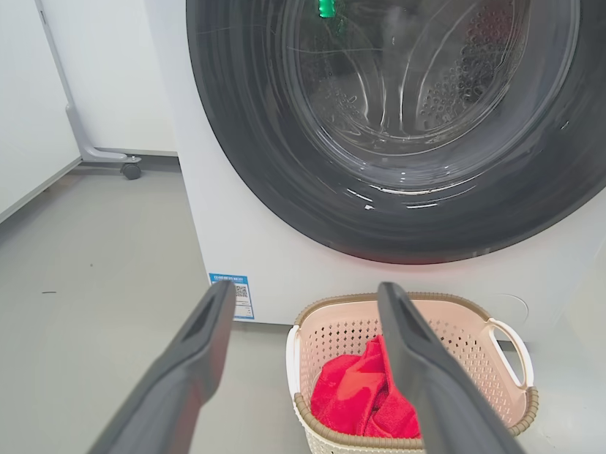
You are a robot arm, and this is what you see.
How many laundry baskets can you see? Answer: Just one
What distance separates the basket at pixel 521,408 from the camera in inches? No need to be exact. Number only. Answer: 15
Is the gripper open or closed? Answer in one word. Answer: Open
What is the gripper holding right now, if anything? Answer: Nothing
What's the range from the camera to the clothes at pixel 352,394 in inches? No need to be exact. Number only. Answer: 17
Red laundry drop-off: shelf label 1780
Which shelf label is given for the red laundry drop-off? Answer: The red laundry goes to shelf label 1780.
